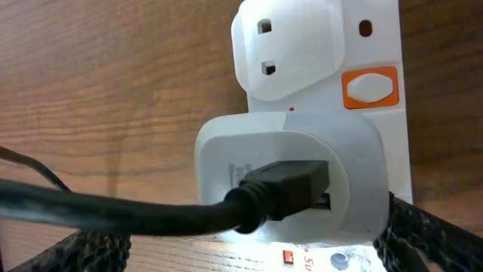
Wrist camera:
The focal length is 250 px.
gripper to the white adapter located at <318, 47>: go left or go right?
Confirmed: right.
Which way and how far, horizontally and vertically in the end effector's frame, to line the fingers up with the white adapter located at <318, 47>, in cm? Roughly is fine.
Go 3 cm to the right and 6 cm up.
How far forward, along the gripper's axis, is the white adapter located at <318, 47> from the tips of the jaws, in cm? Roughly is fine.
Still 3 cm.
